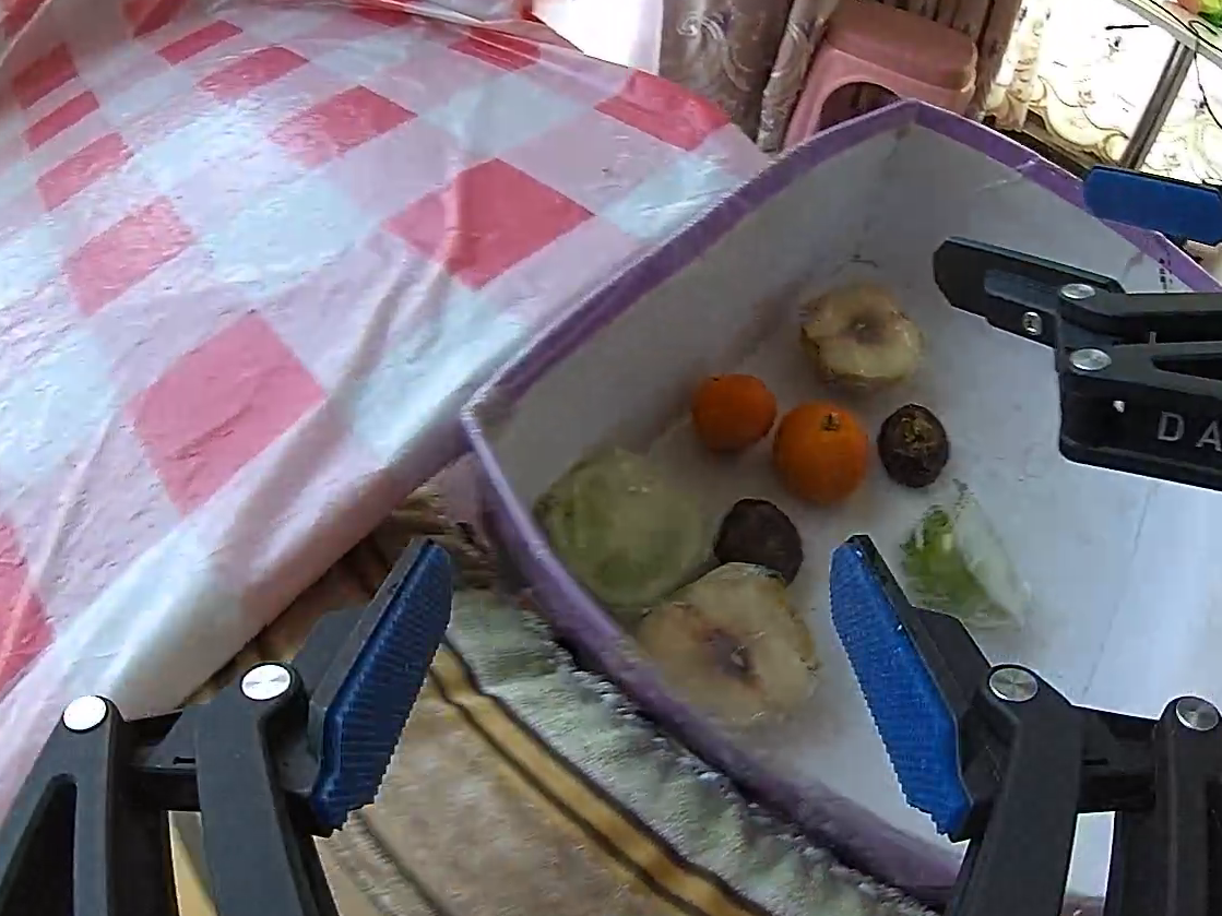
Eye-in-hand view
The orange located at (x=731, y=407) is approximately 1.5 inches in width.
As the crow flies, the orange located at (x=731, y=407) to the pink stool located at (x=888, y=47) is 38.0 inches.
